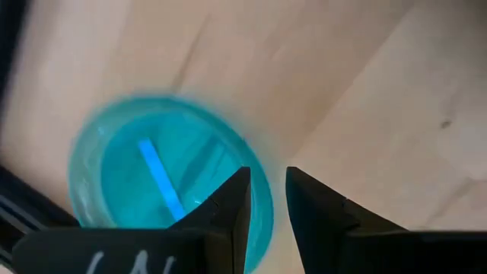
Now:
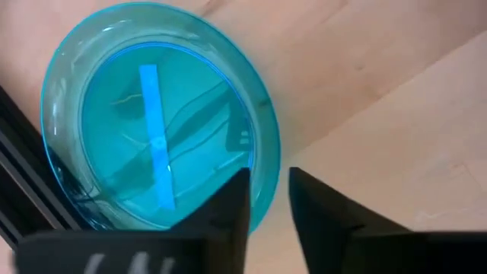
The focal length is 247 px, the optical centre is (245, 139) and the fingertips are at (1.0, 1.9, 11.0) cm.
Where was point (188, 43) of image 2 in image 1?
[168, 116]
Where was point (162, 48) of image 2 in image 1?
[150, 123]
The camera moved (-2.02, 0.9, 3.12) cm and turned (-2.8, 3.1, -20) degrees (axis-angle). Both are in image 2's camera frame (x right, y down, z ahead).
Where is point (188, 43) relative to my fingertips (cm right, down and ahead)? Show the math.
Match in image 1: (168, 116)
Lens distortion: small
With the camera's turn undone = (168, 116) rotated by (2.8, -3.1, 20) degrees = (168, 75)
Disparity in y = 75 - 43 = 32 px
Pixels from centre = 75 - 139 = -64 px
Depth = (focal length · move down - pixels from centre · move ahead) / disparity = (247 · 0.9 - (-64) · 3.12) / 32 = (222.3 - (-199.68)) / 32 = 421.98 / 32 = 13.2 cm
Right of the camera = (x - centre x) · depth / focal length = (188 - 245) · 13.2 / 247 = -3.0 cm
Down from the camera = (y - centre y) · depth / focal length = (43 - 139) · 13.2 / 247 = -5.1 cm
From the fingertips = (right, down, depth) - fingertips = (-3.0, -5.1, 13.2) - (1.0, 1.9, 11.0) = (-4.0, -7.0, 2.2) cm
Would closing now pinch that exact spot? no
